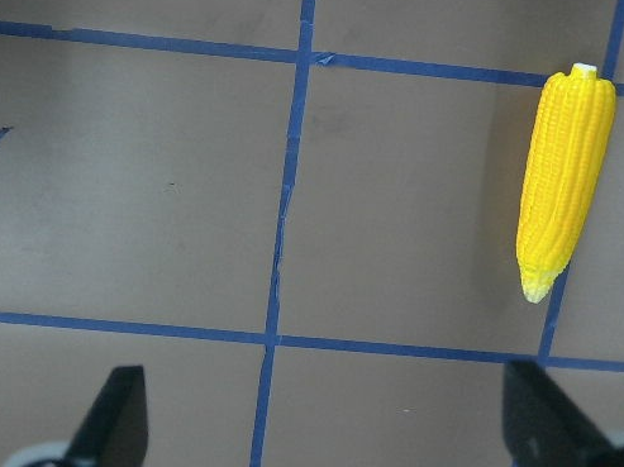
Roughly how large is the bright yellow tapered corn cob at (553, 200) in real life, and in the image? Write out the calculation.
Actual size: about 18.6 cm
Endpoints: (529, 298), (587, 65)
Apparent size = sqrt((587 - 529)^2 + (298 - 65)^2) = 240 px
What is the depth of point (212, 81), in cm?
45.1
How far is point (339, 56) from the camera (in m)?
0.45
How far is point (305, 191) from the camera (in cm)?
47.3
